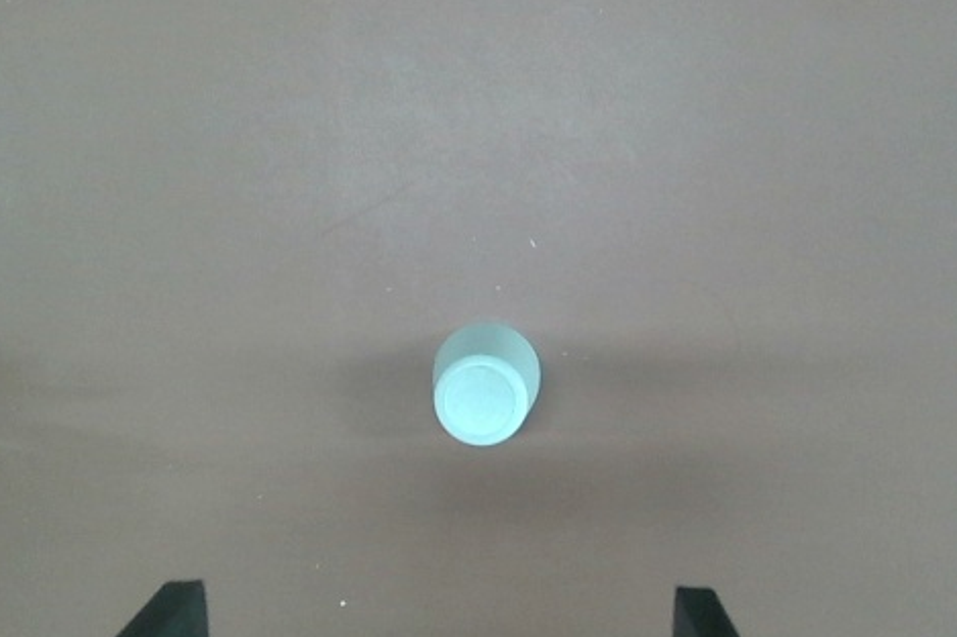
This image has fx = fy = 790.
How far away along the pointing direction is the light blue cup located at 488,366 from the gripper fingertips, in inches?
I'd say 12.2 in.

